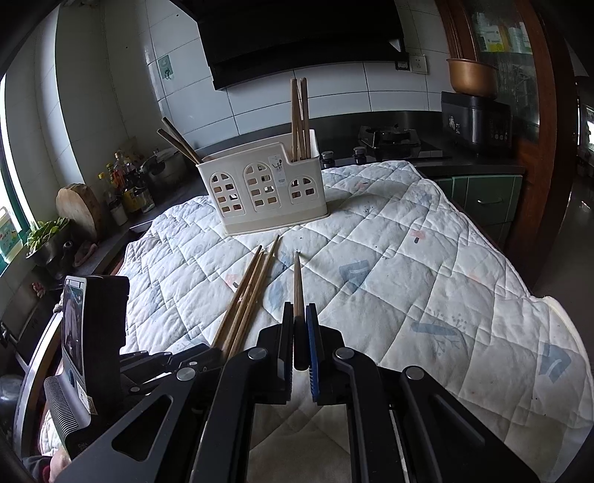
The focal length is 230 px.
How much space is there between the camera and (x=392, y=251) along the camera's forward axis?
0.29 m

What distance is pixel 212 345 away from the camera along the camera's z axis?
0.22 metres

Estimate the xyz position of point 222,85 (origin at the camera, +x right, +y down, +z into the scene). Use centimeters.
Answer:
(-33.4, -75.9, 79.0)

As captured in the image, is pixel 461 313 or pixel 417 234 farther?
pixel 417 234

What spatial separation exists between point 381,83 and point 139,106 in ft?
4.21

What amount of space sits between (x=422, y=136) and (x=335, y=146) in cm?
43.2

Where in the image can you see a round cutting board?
(80,208)

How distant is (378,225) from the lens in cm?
33.7

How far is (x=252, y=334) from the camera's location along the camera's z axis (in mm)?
231

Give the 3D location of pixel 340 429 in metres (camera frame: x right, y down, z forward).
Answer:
(0.035, 0.139, 0.138)

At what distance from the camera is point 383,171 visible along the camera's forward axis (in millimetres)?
503

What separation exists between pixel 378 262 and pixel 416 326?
102 mm

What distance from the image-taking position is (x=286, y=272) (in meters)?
0.30

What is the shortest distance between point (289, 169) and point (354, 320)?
236 mm

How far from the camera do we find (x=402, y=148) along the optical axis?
28.19 inches

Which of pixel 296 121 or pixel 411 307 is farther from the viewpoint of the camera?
pixel 296 121

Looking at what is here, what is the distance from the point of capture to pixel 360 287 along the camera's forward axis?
253mm

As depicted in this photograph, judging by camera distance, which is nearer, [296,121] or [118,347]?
[118,347]

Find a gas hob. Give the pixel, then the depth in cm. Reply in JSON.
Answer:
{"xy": [390, 135], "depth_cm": 72.5}

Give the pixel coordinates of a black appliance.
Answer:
[474, 119]
